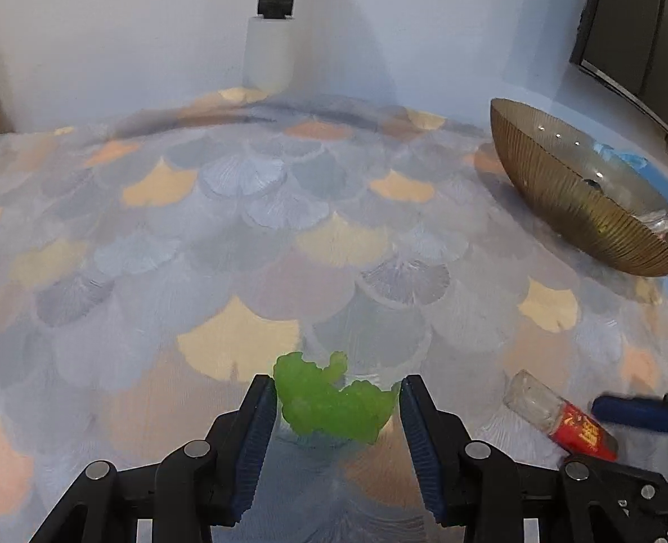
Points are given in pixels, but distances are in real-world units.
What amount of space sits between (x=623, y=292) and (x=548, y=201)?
115 mm

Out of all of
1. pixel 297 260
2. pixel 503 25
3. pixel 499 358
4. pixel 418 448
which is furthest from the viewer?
pixel 503 25

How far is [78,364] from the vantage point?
0.123m

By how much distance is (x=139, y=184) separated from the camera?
0.220 metres

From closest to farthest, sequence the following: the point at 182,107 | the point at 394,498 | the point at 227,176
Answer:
the point at 394,498 → the point at 227,176 → the point at 182,107

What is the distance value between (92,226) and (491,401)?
0.257 metres

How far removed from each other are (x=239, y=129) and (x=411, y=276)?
0.615ft

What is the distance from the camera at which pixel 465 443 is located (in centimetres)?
7.7

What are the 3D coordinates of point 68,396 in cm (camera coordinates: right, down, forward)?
(-11.7, 5.2, 11.1)

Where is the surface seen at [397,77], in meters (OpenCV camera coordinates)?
(0.078, -0.242, 0.376)

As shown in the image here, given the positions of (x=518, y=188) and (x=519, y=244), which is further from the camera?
(x=518, y=188)

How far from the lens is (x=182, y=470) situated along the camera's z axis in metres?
0.064

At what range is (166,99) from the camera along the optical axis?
1.079ft

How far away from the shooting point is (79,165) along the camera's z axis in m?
0.233

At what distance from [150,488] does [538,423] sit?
0.541 feet

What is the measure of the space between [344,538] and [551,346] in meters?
0.156

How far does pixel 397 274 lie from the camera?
0.196 meters

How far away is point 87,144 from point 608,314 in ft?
1.525

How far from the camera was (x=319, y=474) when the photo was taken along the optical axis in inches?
4.41

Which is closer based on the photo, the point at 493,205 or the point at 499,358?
the point at 499,358

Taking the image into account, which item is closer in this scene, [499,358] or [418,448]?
[418,448]

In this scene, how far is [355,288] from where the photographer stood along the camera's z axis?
0.602ft

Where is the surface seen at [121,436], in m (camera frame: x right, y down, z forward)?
(-0.084, 0.064, 0.106)
